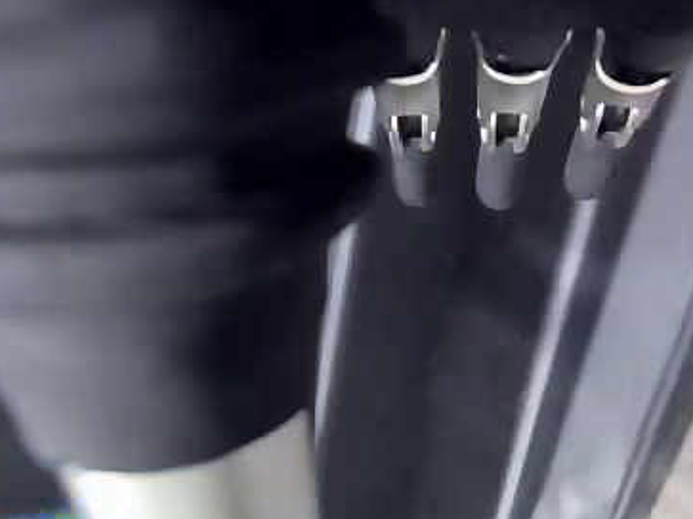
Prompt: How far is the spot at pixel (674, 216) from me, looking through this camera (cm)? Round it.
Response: The depth is 53 cm.

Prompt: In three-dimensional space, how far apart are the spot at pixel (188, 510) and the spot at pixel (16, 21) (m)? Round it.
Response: Looks like 0.11 m.

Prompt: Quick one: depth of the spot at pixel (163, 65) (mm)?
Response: 89 mm from the camera.

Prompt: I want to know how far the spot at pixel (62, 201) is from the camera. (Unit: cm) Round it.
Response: Looks like 10 cm.

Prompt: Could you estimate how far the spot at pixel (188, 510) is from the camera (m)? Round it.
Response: About 0.14 m from the camera.

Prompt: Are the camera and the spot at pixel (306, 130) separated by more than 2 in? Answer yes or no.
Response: yes

